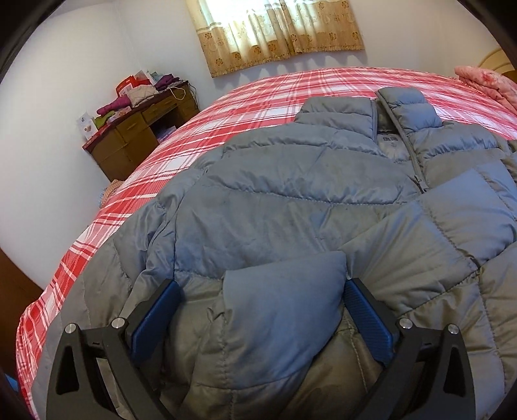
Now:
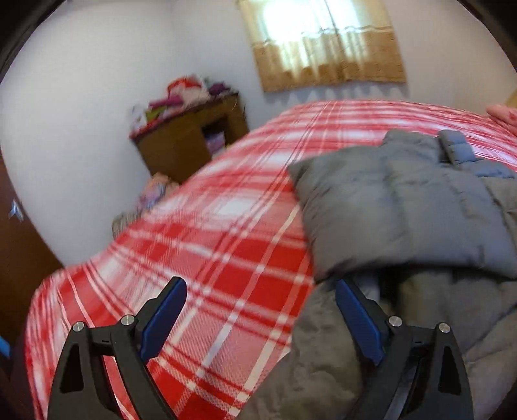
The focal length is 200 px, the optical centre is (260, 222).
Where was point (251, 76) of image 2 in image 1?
[198, 63]
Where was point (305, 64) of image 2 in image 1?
[253, 42]
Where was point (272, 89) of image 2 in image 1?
[221, 73]
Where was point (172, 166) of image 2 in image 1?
[125, 170]
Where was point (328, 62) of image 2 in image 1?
[277, 37]
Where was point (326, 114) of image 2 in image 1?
[260, 92]
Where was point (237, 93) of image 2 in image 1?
[186, 82]
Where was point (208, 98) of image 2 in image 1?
[155, 93]
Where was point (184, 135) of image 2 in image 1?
[133, 136]
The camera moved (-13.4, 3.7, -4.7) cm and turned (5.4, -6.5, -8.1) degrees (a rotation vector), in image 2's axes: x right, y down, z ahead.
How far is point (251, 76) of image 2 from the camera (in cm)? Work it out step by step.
Same point in image 1: (198, 63)
Lens distortion: too large to triangulate
Estimated depth ~ 179.8 cm
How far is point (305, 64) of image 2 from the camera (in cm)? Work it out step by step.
Same point in image 1: (253, 42)
Lens distortion: too large to triangulate
Estimated depth ~ 147.1 cm
